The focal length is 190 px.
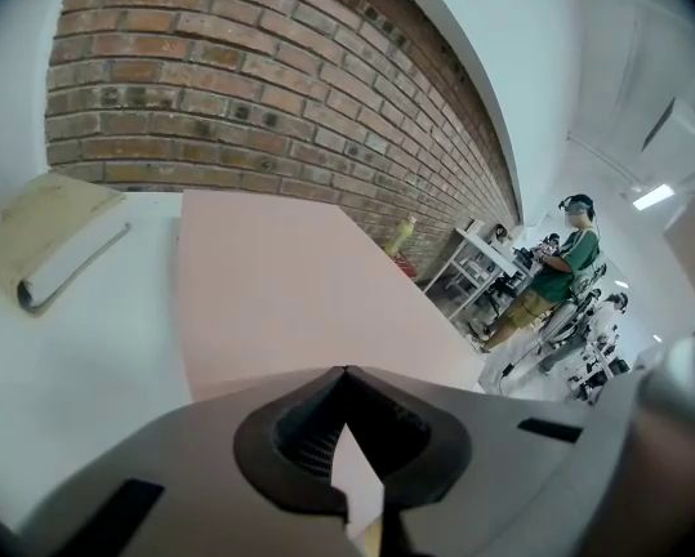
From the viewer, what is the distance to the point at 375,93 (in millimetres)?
470

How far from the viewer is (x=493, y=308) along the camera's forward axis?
8.178 feet

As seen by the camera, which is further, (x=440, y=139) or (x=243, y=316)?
(x=440, y=139)

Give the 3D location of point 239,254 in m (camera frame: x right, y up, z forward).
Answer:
(-0.089, 0.019, 0.147)

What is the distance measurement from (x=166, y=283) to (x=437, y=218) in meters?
1.413

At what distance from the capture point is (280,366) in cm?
11.3

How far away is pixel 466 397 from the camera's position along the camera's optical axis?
0.064m

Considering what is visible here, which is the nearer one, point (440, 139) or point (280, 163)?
point (280, 163)

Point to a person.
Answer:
[565,270]

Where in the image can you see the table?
(80, 366)

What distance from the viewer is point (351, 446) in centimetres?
9.8

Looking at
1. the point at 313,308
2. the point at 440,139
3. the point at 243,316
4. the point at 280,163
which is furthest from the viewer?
the point at 440,139

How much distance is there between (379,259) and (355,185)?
582 millimetres

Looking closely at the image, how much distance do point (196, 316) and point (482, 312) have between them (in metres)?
3.184

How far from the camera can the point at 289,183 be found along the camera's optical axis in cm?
56.2

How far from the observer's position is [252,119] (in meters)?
0.372

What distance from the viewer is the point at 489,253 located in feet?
4.859

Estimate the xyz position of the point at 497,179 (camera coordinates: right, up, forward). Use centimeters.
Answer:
(131.5, 85.3, 135.5)

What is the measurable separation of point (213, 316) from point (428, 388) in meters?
0.133
